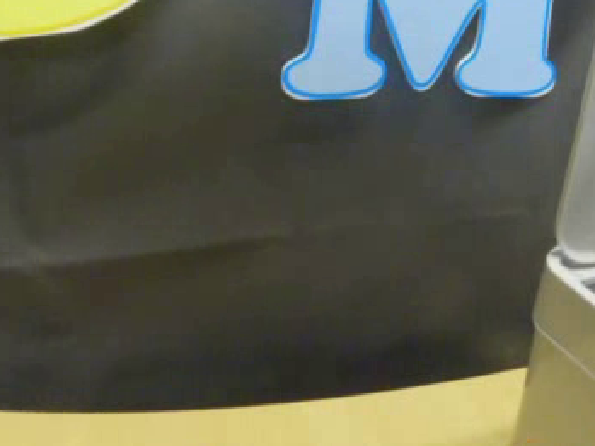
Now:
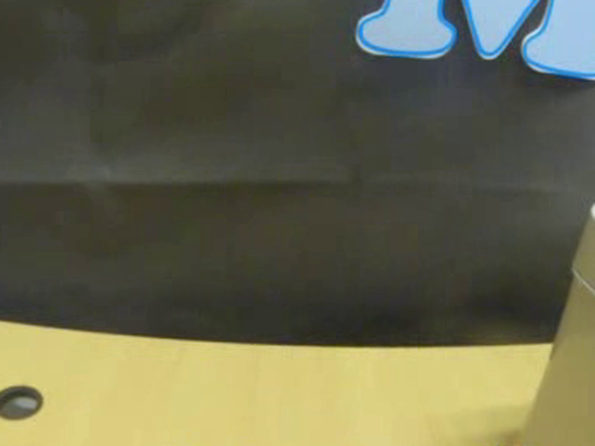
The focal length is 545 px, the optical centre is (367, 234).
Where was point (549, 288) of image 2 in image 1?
[514, 321]
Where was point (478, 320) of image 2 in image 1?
[444, 354]
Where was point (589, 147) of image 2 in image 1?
[535, 168]
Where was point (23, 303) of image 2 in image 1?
out of view
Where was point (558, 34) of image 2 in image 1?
[492, 55]
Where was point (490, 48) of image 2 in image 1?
[422, 79]
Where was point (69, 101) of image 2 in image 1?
out of view
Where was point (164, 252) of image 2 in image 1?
[114, 325]
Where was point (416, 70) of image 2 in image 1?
[349, 111]
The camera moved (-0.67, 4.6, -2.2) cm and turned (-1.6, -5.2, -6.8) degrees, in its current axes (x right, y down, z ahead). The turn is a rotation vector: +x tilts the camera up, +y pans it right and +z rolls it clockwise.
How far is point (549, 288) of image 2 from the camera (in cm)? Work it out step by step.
Same point in image 1: (514, 321)
Lens distortion: too large to triangulate
Depth by eye ≈ 75.8 cm
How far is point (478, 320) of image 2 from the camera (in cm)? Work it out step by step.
Same point in image 1: (444, 354)
Lens distortion: too large to triangulate
Depth by eye ≈ 75.3 cm
